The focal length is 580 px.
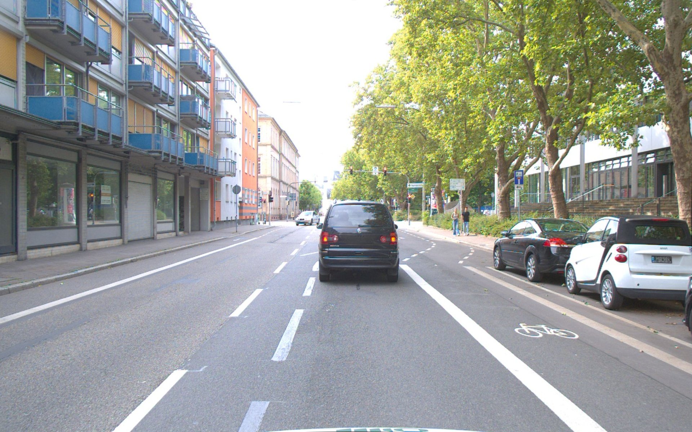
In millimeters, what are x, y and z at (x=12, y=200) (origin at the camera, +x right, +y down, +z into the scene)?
(-9407, -311, 16127)

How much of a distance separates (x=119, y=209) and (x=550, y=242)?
59.7 feet

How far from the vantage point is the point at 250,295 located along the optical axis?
10492 millimetres

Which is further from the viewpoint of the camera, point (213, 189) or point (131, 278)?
point (213, 189)

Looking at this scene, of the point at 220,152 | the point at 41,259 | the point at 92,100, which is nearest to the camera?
the point at 41,259

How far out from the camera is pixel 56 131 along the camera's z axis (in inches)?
667

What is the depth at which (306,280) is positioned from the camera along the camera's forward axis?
12796mm

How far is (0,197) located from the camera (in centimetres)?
1556

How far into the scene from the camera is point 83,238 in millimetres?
20399

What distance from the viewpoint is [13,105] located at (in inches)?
640

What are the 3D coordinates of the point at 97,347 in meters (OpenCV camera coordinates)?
(-2.90, 1.47, 6.64)

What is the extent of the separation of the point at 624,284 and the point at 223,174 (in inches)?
1378

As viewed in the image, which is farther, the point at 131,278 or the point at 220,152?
the point at 220,152

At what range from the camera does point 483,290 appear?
11564 millimetres

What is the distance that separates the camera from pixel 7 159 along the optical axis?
1594 cm

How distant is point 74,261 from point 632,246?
1490 centimetres

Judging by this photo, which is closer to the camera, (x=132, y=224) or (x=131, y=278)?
(x=131, y=278)

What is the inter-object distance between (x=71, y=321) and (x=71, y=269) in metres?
7.59

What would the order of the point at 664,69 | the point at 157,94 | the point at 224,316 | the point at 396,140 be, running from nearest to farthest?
1. the point at 224,316
2. the point at 664,69
3. the point at 157,94
4. the point at 396,140

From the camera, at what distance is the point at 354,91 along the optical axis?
48320mm

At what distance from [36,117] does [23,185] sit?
7.40 ft

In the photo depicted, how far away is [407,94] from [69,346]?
119 ft

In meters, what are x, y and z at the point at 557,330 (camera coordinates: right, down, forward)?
(2.76, 1.51, 7.78)
